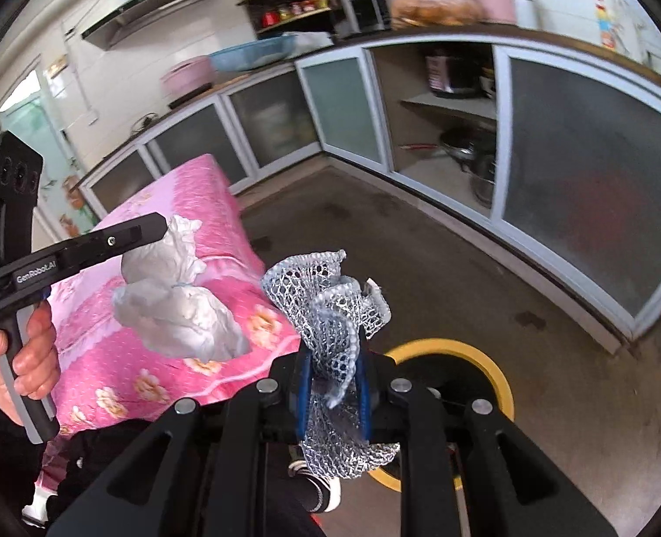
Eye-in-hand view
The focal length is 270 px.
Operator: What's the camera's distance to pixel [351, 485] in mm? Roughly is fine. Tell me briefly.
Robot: Depth: 493 mm.
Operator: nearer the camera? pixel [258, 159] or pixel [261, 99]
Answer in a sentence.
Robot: I'd say pixel [261, 99].
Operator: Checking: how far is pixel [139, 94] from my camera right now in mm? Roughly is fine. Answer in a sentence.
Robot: Its depth is about 1182 mm.
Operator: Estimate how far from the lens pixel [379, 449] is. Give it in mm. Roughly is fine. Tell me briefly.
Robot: 96 mm or so.
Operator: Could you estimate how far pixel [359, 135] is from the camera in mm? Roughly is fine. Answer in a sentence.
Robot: Its depth is about 1127 mm.
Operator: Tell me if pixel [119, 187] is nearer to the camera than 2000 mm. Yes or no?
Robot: yes
